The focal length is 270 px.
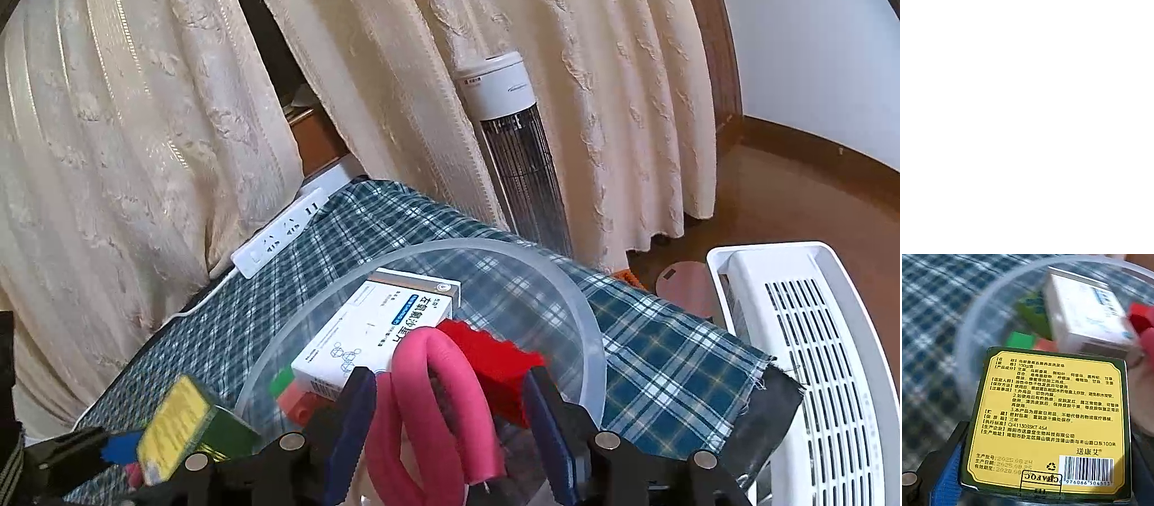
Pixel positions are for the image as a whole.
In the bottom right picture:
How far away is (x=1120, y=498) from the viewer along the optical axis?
0.089m

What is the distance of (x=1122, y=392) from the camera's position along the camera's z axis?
0.110 metres

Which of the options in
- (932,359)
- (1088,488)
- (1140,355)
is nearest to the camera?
(1088,488)

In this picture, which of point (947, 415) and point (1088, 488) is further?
point (947, 415)

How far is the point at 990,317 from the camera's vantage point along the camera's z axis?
0.227 m

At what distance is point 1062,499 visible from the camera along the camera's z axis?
0.090 metres

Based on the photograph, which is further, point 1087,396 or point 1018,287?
point 1018,287

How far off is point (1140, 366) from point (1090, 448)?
0.359 ft

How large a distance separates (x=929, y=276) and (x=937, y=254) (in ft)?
0.165

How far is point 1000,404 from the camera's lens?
0.351 ft

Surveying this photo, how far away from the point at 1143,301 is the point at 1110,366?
18.3 centimetres

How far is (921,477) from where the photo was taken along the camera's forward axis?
7.9 cm

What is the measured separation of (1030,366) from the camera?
0.380 ft

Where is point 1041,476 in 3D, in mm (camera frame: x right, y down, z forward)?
(4, 35, 92)

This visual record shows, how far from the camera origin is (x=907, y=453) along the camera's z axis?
17.5 cm

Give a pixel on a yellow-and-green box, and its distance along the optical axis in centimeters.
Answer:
(1052, 424), 10.2 centimeters

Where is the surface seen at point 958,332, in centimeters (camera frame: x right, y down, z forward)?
(-6.4, -4.2, 23.5)

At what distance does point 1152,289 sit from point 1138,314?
0.250 feet
